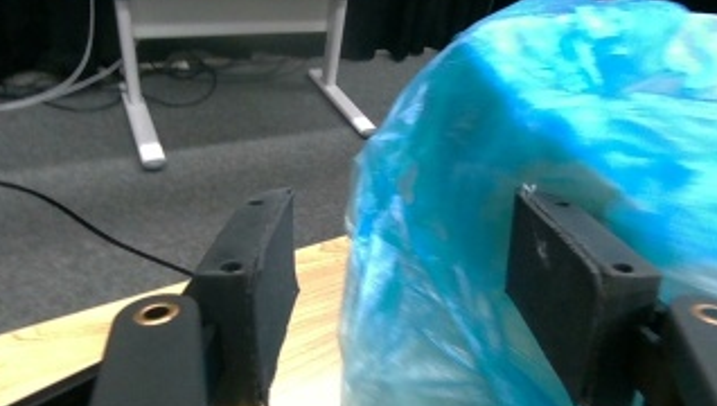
The point at (37, 10) appears at a camera distance of 5.2 feet.
In this photo, of the point at (89, 102) and the point at (562, 77), the more distant one is the point at (89, 102).
The depth at the point at (176, 321) is 0.2 feet.
The direct distance between the point at (181, 120) and the point at (12, 251) works out to 2.3 feet.
Of the point at (12, 251) and the point at (181, 120), the more remote from the camera is the point at (181, 120).
